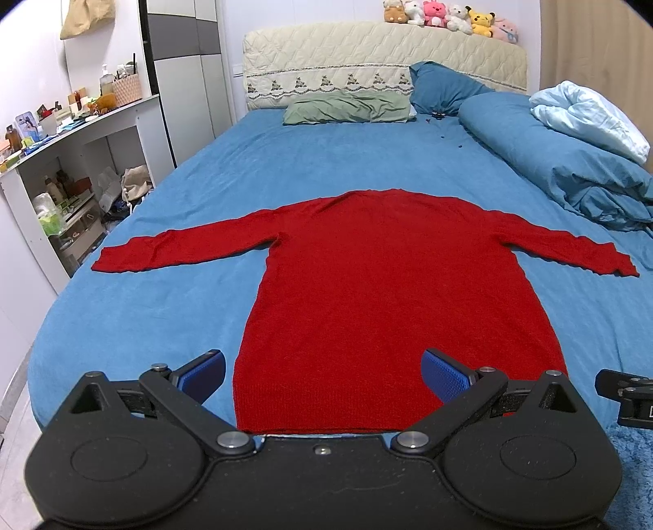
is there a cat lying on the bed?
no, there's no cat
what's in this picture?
a red long-sleeved top is spread out on a bed with blue bedding, with a black gripper in front, a cluttered white desk on the left and a row of small plush toys behind the headboard.
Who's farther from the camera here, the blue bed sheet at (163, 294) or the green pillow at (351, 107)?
The green pillow is the more distant one.
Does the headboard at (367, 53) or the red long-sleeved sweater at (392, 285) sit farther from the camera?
The headboard.
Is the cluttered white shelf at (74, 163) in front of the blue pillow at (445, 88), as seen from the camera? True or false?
true
